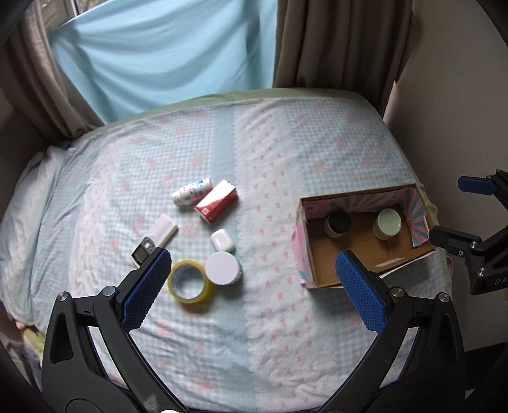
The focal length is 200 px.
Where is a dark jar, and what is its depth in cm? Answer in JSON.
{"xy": [337, 222], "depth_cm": 39.6}
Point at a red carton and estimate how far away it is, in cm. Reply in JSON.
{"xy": [217, 203], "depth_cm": 45.5}
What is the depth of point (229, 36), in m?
0.690
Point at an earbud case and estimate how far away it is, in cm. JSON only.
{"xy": [222, 239], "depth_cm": 43.3}
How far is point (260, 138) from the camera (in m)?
0.594
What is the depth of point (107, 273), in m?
0.401
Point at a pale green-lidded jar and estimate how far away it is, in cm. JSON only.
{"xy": [388, 222], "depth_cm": 38.4}
